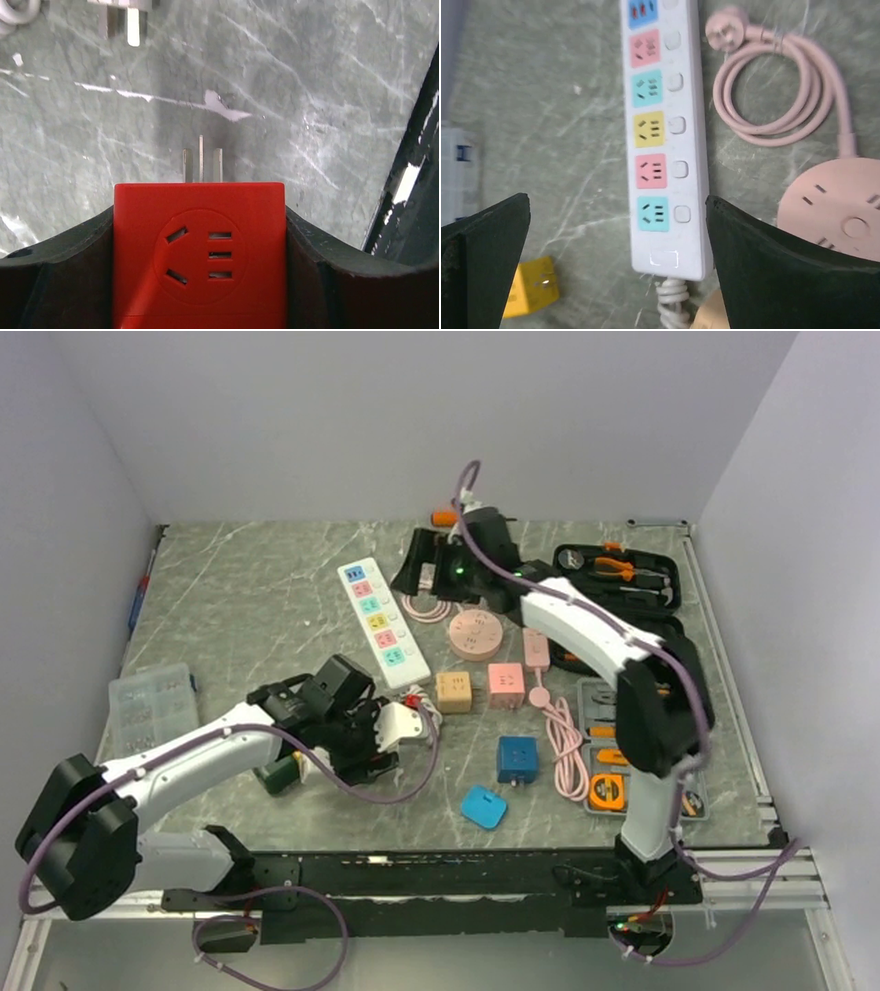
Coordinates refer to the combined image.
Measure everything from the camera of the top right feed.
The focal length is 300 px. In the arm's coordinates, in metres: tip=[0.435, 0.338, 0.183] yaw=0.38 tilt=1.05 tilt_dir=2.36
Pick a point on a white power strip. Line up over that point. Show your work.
White power strip: pixel (661, 137)
Going straight down, the gripper lands at: (721, 189)
Offset right in the picture ≈ -0.049 m
Offset up in the picture ≈ 0.051 m
Picture right, in the arm's axes = (cos(yaw), sin(yaw)) = (cos(0.38), sin(0.38)) = (0.929, 0.371)
Picture up, in the arm's axes = (-sin(yaw), cos(yaw)) = (-0.371, 0.929)
Move = offset right · picture right + offset up · picture up = -0.049 · (0.929, 0.371) + 0.051 · (-0.371, 0.929) = (-0.064, 0.029) m
Target = tip + move = (0.435, 0.338) + (-0.064, 0.029) = (0.371, 0.367) m
Length of the move = √((-0.064)² + 0.029²) = 0.070 m
Lined up already (within 0.02 m)? 0.070 ≥ 0.02, so no
